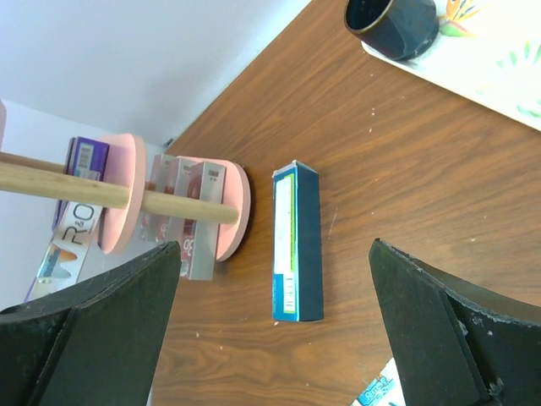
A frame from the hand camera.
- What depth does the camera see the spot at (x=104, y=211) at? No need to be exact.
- Estimated at 50 cm.
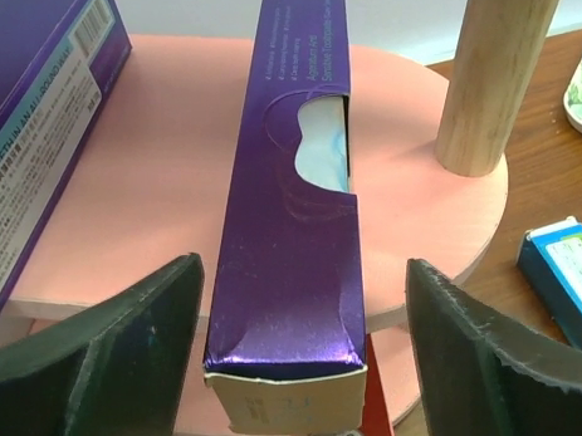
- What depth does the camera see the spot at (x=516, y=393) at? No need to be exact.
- Estimated at 6 cm.
